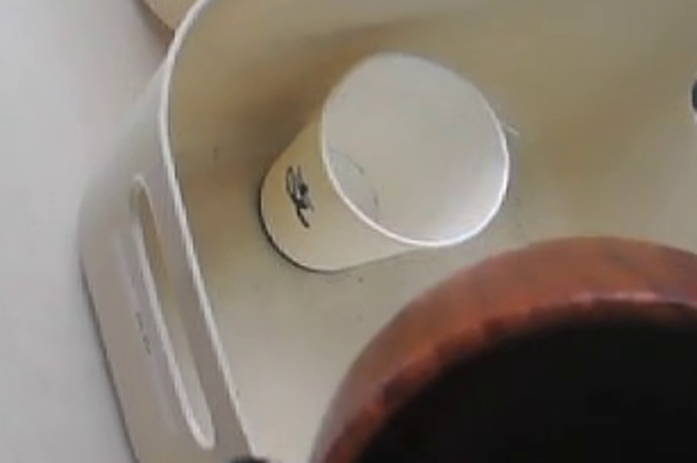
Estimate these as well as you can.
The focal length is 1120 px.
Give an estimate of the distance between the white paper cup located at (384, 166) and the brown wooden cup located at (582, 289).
13.9 inches
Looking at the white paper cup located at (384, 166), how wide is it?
2.7 inches
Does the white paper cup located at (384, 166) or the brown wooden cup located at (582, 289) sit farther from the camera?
The white paper cup
